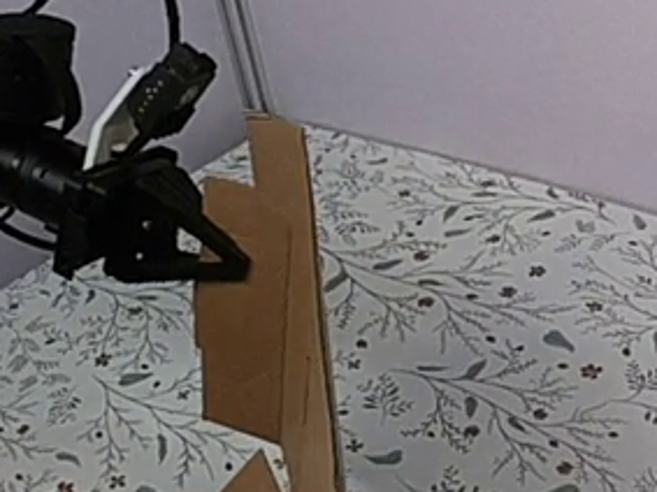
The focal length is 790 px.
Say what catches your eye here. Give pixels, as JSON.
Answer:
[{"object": "cardboard", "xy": [282, 379]}]

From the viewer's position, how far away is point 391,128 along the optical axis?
0.978 metres

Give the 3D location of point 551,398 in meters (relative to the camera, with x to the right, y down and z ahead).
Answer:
(0.170, 0.115, 0.580)

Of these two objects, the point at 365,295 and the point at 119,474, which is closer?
the point at 119,474

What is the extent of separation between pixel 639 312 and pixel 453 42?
36.0 cm

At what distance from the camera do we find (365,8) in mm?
902

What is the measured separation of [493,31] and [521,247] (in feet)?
0.738

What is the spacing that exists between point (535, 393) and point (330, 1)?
0.557 metres

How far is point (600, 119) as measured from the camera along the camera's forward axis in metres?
0.751

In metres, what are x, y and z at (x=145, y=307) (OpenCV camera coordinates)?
(-0.185, 0.063, 0.787)

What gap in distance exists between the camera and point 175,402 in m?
0.656

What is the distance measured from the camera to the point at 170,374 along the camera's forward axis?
687 millimetres

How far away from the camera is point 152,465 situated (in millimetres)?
598

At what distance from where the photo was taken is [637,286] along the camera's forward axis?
2.190ft

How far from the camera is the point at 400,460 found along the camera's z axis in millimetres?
559

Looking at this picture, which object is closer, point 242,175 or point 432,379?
point 432,379

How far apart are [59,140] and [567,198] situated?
21.10 inches

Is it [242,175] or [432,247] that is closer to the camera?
[432,247]
